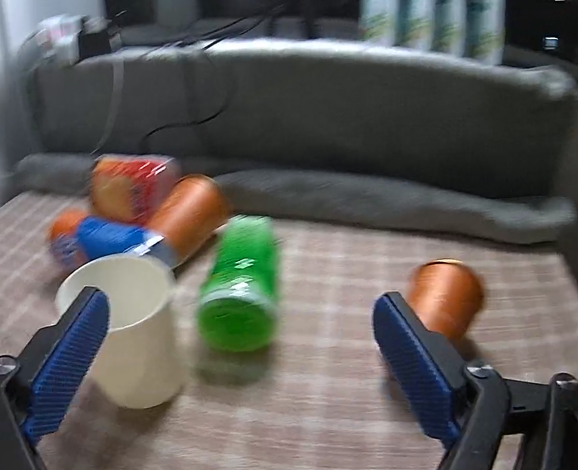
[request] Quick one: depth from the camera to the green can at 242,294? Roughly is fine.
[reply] 248 mm
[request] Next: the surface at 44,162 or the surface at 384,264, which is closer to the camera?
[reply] The surface at 384,264
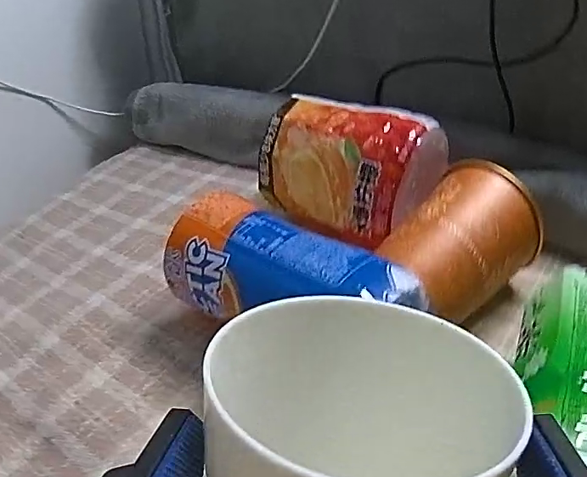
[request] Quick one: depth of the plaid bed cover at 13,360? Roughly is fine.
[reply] 268 mm
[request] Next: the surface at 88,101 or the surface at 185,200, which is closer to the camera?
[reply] The surface at 185,200
